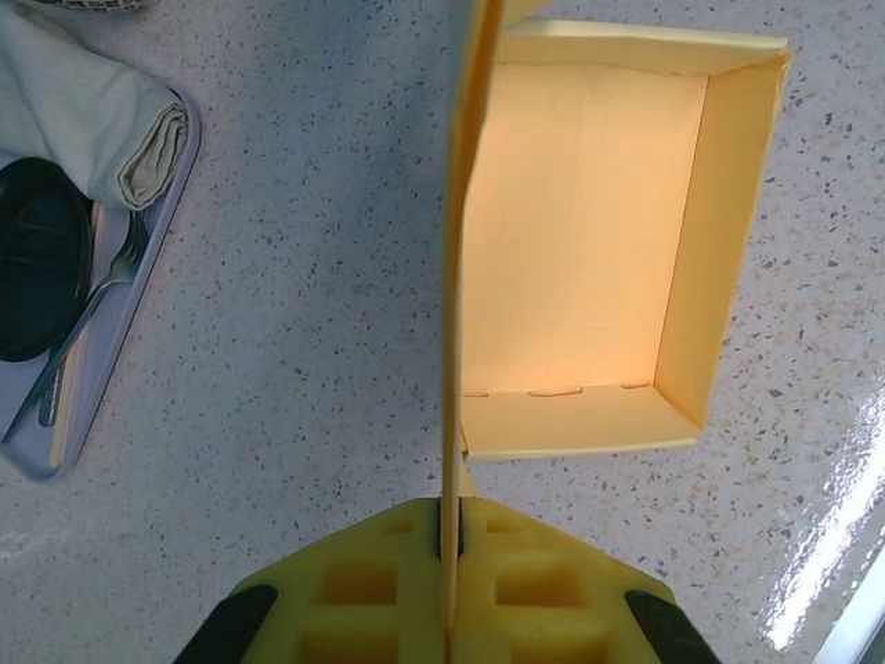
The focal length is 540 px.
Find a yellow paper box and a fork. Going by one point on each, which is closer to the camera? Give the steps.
Yellow paper box: pixel (606, 173), depth ≈ 21.4 cm
Fork: pixel (125, 266), depth ≈ 37.3 cm
Depths: 21.4 < 37.3
Closer to the camera: yellow paper box
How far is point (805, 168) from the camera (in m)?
0.24
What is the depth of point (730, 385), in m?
0.25
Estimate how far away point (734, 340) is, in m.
0.25
